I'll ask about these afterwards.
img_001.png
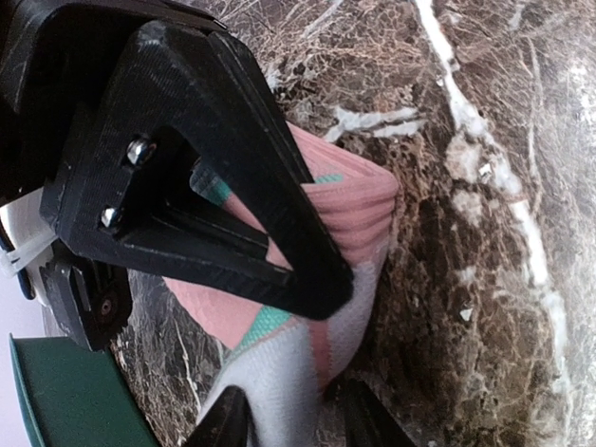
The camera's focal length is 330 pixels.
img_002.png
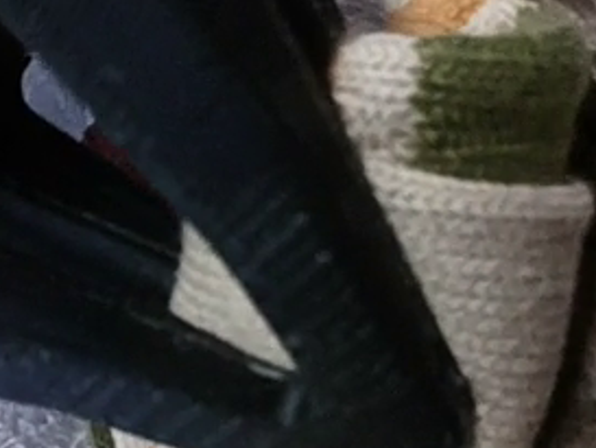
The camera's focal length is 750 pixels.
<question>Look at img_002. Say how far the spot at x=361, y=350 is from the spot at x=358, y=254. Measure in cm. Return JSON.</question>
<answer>{"answer_cm": 0.9}</answer>
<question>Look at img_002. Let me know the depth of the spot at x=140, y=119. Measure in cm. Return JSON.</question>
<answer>{"answer_cm": 4.8}</answer>
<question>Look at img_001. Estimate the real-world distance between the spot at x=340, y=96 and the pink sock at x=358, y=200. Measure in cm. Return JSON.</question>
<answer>{"answer_cm": 5.1}</answer>
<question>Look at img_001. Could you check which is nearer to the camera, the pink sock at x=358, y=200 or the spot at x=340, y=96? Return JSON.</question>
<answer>{"answer": "pink sock at x=358, y=200"}</answer>
